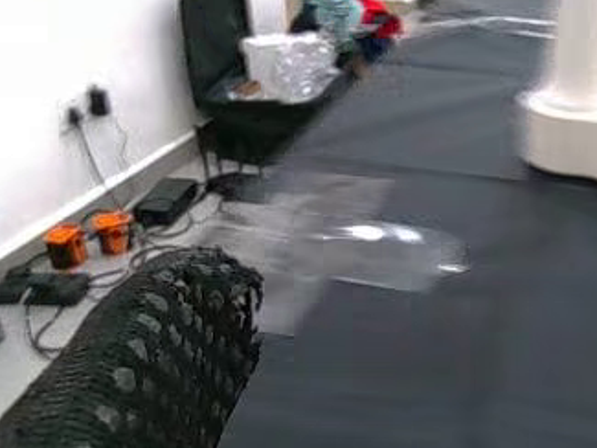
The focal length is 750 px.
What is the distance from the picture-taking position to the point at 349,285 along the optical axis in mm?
311

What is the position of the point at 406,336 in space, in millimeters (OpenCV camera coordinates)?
(41, 43, 278)

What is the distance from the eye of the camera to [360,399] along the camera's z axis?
0.250m

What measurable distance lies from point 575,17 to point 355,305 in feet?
0.543

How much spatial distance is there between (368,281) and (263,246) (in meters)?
0.055

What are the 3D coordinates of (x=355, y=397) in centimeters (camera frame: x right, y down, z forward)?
(1.9, 5.9, 25.1)

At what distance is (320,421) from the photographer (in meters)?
0.241

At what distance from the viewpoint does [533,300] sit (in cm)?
29.4

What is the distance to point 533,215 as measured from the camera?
1.174 feet

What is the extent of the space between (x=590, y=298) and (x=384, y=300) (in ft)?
0.279

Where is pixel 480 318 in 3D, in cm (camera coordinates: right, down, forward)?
(7.1, 3.7, 28.5)

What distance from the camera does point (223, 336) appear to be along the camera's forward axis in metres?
0.094

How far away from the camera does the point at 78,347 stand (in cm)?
7.5

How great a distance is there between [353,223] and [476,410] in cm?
13.7

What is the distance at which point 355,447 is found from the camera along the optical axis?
0.230 m

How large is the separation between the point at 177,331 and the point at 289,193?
12.18 inches

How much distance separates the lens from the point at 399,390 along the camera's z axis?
0.828 ft

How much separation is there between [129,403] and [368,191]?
1.065 feet
